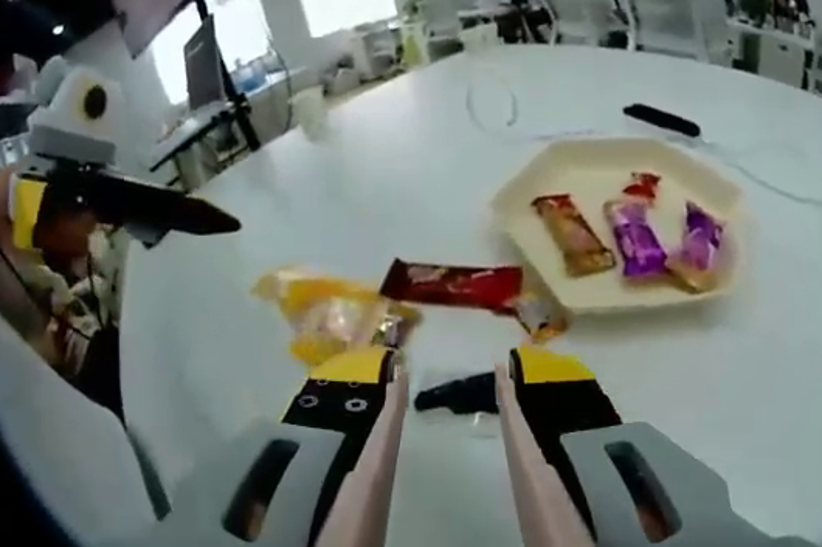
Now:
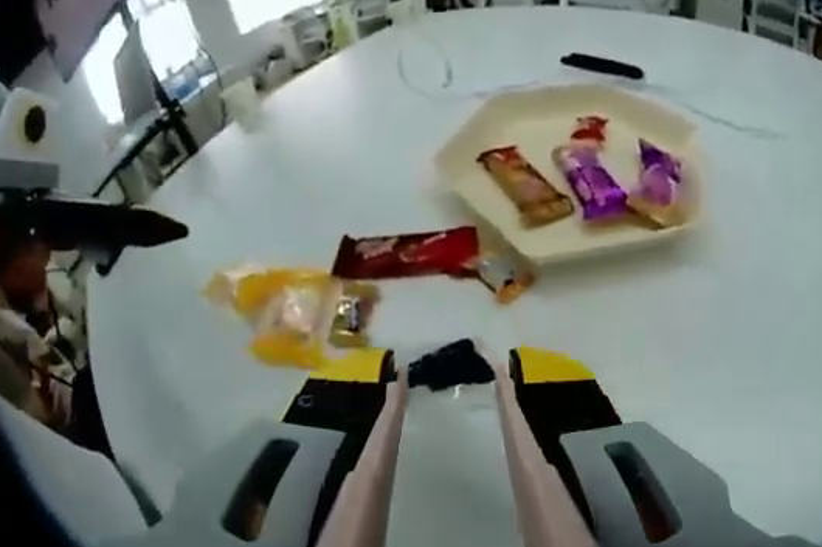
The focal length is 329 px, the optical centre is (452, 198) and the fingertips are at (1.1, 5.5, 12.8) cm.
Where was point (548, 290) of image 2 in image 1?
[581, 337]
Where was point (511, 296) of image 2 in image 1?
[544, 338]
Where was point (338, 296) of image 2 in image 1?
[382, 314]
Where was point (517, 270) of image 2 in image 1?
[553, 315]
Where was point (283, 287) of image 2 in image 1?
[330, 296]
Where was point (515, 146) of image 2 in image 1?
[569, 194]
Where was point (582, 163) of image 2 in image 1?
[629, 220]
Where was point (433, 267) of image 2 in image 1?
[476, 300]
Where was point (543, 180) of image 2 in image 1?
[591, 232]
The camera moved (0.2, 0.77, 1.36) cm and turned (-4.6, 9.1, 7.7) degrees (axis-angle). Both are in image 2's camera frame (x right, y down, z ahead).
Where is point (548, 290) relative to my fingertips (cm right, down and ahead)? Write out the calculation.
Match in image 1: (581, 337)
Lens distortion: too large to triangulate
Depth ≈ 17.8 cm
Right of the camera ≈ 5.5 cm
Down from the camera ≈ 5.3 cm
From the fingertips = (right, down, depth) - fingertips = (5.5, 5.3, 17.8) - (1.1, 5.5, 12.8) = (4.4, -0.2, 5.0) cm
Between the fingers? no
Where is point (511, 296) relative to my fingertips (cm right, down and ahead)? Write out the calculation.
Match in image 1: (544, 338)
Lens distortion: small
Corrected for the turn = (544, 338) rotated by (4.6, -9.1, -7.7) degrees = (503, 294)
Disparity in x = 503 - 511 = -8 px, too small to triangulate
Depth ≈ 17.8 cm
Right of the camera ≈ 3.3 cm
Down from the camera ≈ 5.6 cm
From the fingertips = (right, down, depth) - fingertips = (3.3, 5.6, 17.8) - (1.1, 5.5, 12.8) = (2.2, 0.1, 5.0) cm
Between the fingers? no
